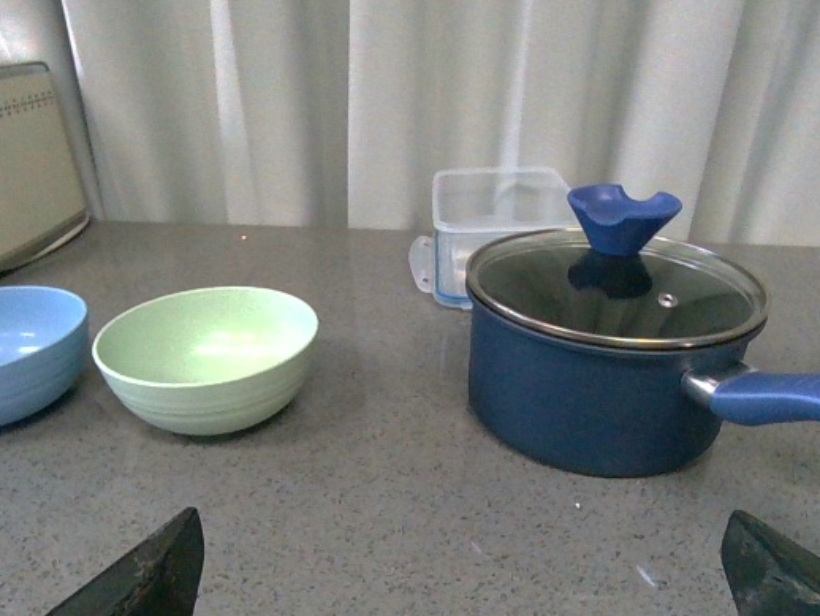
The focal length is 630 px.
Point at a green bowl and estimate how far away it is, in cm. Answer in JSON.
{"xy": [206, 355], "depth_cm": 44.2}
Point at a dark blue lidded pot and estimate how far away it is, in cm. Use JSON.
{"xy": [613, 368], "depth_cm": 30.9}
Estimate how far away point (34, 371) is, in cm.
36.7
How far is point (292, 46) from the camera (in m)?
0.662
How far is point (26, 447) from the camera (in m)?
0.378
